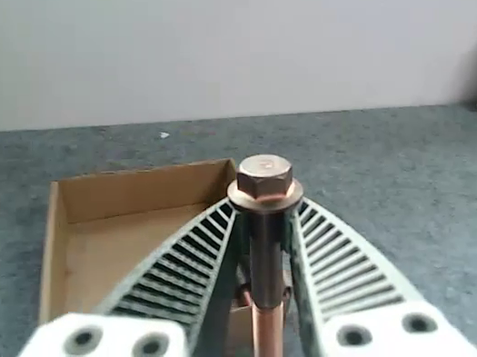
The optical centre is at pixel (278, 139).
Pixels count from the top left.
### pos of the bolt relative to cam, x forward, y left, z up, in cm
[11.0, 0.3, -1.2]

